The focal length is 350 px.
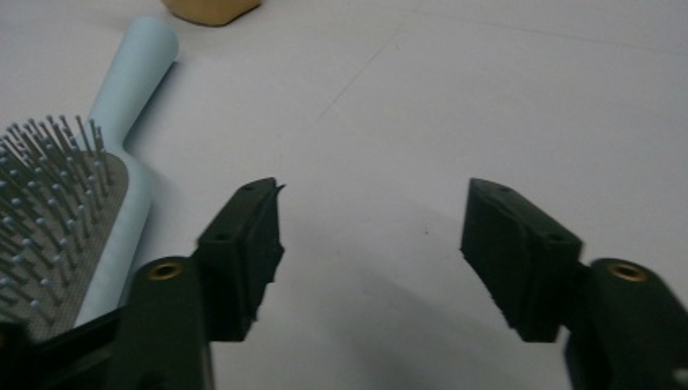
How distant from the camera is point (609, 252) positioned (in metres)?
0.13

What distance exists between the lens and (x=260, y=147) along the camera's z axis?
17.7cm

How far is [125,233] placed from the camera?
5.25 inches

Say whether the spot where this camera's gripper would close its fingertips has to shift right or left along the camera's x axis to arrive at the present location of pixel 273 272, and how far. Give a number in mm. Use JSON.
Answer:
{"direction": "left", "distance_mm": 27}

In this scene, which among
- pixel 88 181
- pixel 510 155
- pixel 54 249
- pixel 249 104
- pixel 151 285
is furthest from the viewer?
pixel 249 104

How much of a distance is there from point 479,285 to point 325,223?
2.48 inches

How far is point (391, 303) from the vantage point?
0.12 meters

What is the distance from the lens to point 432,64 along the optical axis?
213mm

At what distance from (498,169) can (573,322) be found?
10.0 centimetres

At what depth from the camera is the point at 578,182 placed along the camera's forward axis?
15.1 centimetres

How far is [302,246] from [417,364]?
2.34 inches

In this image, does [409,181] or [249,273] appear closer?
[249,273]

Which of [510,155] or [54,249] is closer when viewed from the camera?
[54,249]

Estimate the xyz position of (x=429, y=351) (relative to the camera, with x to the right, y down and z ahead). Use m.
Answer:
(0.028, 0.051, 0.113)

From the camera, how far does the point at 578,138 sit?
168 mm

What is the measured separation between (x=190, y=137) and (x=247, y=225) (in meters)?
0.13

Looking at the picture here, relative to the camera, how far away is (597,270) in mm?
67

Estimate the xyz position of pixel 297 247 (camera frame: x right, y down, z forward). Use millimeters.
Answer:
(-18, 21, 140)

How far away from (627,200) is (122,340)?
0.581 feet

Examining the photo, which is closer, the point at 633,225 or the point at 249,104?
the point at 633,225

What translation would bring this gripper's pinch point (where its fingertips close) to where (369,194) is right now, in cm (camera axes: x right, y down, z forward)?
(0.2, -0.7, 4.2)

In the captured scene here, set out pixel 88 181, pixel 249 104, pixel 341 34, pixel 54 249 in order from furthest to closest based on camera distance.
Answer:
pixel 341 34, pixel 249 104, pixel 88 181, pixel 54 249

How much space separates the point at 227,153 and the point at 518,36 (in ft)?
0.65

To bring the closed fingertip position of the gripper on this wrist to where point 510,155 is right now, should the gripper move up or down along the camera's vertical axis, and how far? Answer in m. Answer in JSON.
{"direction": "up", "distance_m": 0.025}

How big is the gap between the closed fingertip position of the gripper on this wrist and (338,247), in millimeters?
32

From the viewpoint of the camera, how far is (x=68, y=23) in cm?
28.3

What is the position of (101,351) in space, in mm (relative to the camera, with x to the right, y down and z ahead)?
(-42, 27, 61)
